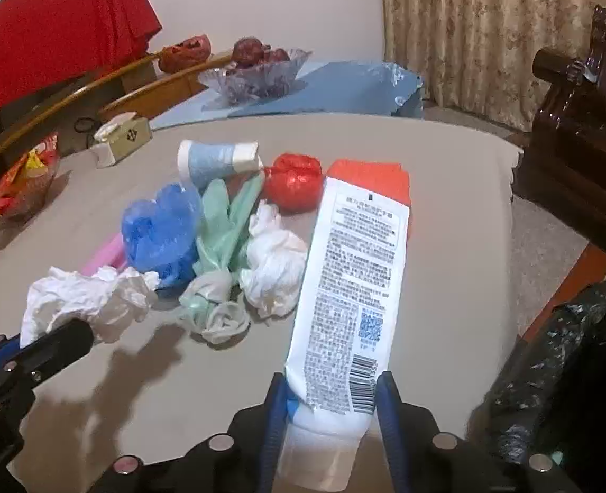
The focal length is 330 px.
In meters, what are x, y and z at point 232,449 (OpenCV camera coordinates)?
(-0.019, 0.050, 0.069)

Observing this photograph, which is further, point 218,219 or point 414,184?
point 414,184

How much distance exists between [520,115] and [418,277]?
207.7 centimetres

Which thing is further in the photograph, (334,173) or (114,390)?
(334,173)

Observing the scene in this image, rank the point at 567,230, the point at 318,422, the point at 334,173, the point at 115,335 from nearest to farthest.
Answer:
1. the point at 318,422
2. the point at 115,335
3. the point at 334,173
4. the point at 567,230

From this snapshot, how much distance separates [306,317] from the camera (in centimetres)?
12.2

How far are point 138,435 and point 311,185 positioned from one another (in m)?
0.24

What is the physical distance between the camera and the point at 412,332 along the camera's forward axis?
0.608 feet

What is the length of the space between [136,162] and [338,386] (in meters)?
0.58

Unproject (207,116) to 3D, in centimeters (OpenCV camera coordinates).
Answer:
(-21.3, -29.1, 65.7)

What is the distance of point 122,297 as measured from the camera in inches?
5.40

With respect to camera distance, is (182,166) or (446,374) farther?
(182,166)

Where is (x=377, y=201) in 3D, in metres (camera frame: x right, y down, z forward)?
(0.034, -0.021, 0.149)

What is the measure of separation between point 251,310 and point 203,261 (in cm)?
4.8

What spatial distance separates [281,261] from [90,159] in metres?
0.79

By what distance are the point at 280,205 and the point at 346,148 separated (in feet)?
0.49

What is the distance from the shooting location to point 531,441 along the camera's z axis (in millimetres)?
95

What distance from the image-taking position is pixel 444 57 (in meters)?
1.82

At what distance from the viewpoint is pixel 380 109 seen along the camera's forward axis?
75.9 cm

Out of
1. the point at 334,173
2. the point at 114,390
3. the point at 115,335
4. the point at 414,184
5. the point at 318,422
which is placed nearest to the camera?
the point at 318,422

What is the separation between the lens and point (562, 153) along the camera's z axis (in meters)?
0.84

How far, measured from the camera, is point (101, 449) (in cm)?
15.3

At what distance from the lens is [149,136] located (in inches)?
25.18
